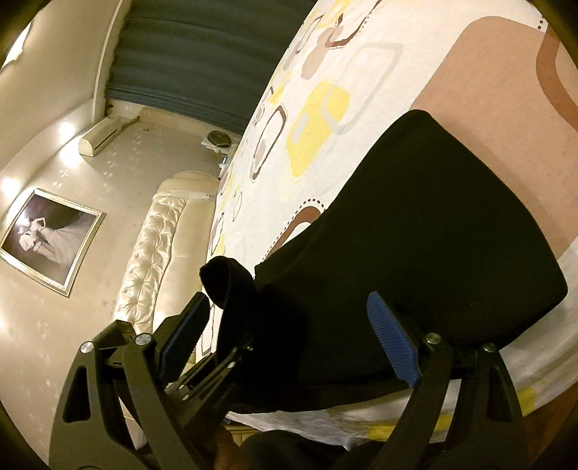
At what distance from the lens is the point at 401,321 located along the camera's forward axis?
0.08 metres

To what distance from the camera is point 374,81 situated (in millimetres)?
215

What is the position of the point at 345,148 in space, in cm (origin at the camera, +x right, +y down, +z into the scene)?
(6.8, -10.4, 25.0)

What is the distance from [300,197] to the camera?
1.084 feet

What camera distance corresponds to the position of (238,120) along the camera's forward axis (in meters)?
2.70

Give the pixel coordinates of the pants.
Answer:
[433, 235]

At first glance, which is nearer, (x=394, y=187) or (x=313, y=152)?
(x=394, y=187)

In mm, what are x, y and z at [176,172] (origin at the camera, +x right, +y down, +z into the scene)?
(-1247, -680, 2172)

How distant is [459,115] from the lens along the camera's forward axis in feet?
0.36

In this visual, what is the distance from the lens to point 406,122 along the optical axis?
0.12 m

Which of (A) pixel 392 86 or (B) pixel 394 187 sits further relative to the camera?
(A) pixel 392 86

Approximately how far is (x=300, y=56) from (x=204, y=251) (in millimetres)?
1246

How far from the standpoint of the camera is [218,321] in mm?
675

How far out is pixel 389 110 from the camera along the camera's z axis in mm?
185

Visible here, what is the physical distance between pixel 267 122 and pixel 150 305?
1142 mm

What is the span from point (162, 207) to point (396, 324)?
6.105ft

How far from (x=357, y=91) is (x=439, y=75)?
14.2 centimetres
